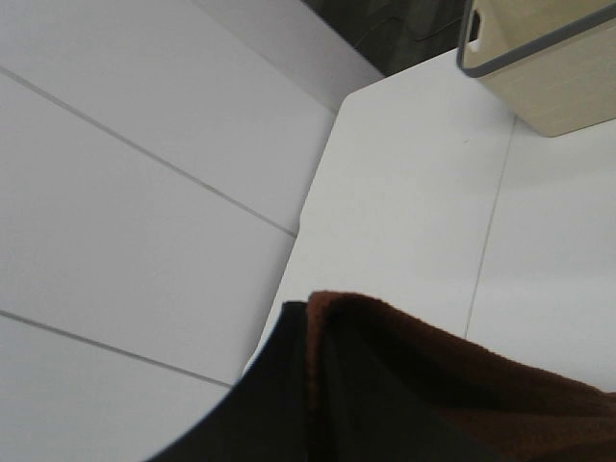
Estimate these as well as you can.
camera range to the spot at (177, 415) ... 1037 millimeters
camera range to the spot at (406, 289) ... 871 millimeters
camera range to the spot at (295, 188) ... 1321 millimeters
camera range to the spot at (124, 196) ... 1027 millimeters
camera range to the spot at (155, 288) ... 1042 millimeters
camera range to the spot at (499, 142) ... 867 millimeters
